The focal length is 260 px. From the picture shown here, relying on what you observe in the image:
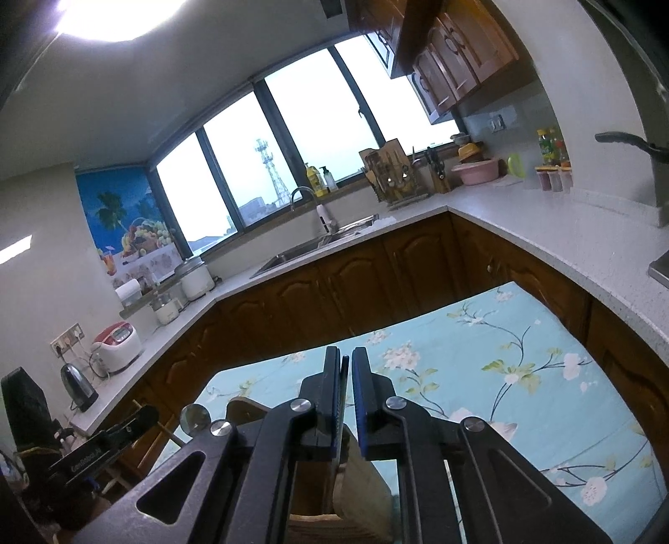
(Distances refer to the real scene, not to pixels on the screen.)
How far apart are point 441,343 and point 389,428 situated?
36.8 cm

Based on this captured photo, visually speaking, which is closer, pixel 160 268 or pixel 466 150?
pixel 466 150

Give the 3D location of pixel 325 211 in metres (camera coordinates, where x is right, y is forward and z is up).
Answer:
(-0.090, 1.623, 0.489)

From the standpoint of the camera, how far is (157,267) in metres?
1.794

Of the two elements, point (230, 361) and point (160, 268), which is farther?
point (160, 268)

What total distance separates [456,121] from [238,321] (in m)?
2.069

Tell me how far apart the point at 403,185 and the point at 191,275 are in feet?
5.288

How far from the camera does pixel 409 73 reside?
49.01 inches

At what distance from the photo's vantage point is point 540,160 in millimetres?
842

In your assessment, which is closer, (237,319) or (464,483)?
(464,483)

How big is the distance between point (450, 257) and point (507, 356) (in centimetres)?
98.8

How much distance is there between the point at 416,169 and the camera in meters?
1.422

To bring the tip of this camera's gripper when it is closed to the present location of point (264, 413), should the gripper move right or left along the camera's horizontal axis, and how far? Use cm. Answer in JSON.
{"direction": "left", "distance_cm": 5.6}

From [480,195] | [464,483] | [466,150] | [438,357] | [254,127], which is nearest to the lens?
[464,483]

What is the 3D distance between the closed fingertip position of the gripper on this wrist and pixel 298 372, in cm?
40.0

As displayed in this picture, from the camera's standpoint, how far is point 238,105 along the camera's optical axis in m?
1.631

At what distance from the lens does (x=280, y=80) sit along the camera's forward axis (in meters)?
1.530

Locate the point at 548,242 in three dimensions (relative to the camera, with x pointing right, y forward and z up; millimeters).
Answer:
(438, 404, 93)

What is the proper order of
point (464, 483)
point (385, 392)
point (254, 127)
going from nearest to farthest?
point (464, 483) → point (385, 392) → point (254, 127)

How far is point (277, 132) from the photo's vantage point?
1.702 m

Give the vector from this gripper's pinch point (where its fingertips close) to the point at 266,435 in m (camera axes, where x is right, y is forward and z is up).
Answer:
(-0.021, -0.069, -0.004)

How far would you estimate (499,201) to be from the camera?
31.55 inches

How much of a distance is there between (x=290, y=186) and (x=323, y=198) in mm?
377

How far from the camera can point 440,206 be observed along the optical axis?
113.7 centimetres

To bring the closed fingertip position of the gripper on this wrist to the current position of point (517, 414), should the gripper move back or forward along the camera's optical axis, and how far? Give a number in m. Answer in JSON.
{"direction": "forward", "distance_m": 0.089}

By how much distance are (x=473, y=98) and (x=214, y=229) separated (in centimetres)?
216.8

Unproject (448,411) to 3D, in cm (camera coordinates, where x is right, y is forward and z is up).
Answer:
(13.8, 27.7, -15.7)
